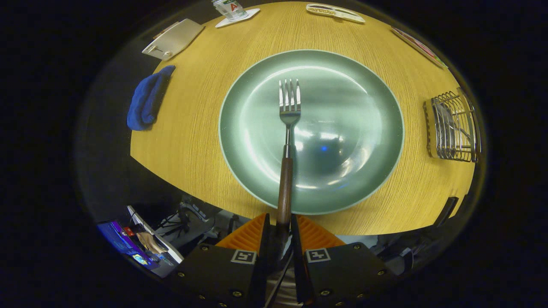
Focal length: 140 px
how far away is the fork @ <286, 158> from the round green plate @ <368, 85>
about 0.148 m
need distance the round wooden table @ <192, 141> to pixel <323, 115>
about 0.212 m
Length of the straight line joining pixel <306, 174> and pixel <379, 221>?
about 0.146 m
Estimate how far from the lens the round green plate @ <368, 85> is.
about 0.123 m
